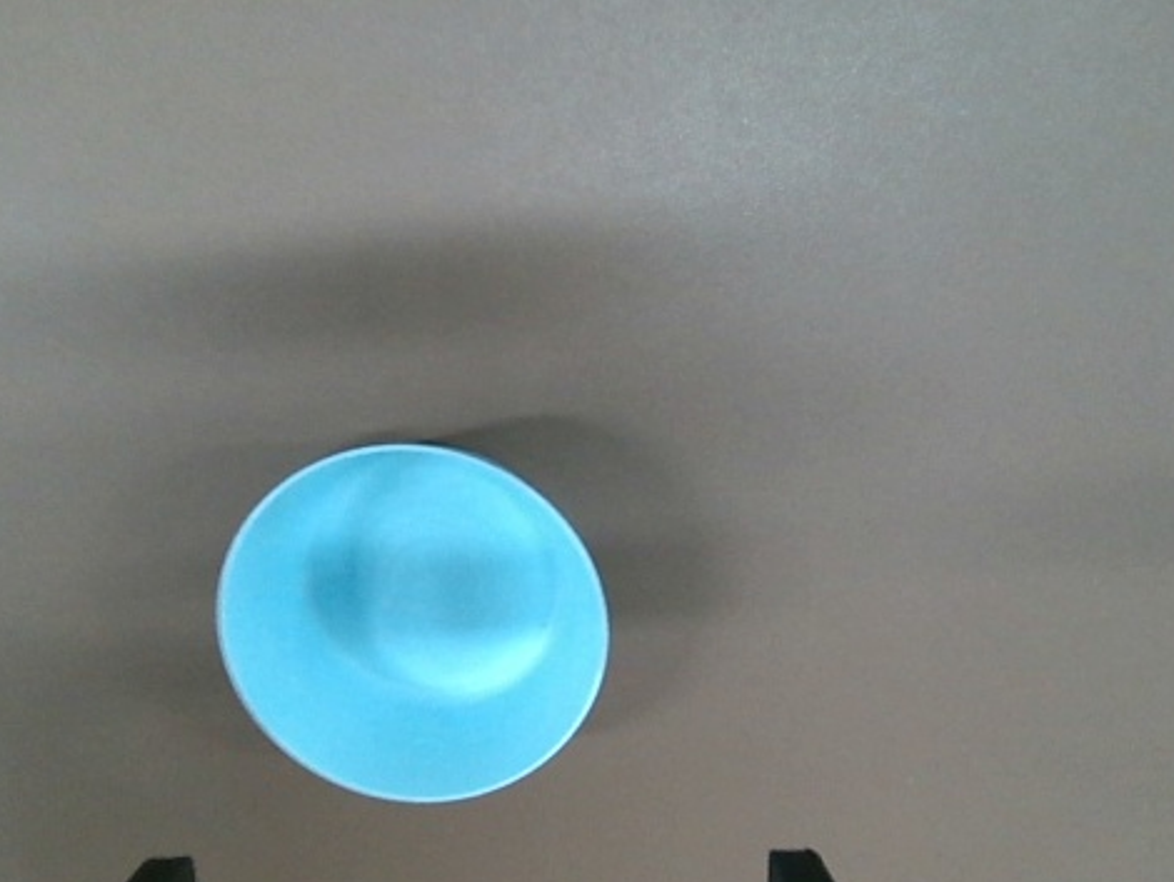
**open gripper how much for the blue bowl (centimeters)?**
12.0

